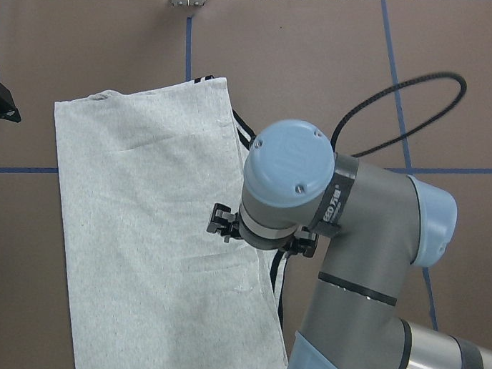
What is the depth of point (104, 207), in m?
0.866
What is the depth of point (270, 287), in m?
0.814
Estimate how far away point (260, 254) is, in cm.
83.0
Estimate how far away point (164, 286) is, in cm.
81.6
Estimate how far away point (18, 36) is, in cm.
98.7
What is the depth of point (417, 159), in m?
0.910
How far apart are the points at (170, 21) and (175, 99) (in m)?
0.207
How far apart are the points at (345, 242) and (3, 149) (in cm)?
68.2
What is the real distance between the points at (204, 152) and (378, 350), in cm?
54.1
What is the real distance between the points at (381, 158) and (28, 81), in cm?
68.1
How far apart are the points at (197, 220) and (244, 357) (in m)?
0.244
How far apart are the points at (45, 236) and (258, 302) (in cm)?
37.7
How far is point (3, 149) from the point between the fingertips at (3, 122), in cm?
17.7
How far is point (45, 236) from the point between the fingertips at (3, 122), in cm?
20.5
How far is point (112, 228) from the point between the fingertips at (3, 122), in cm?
23.9
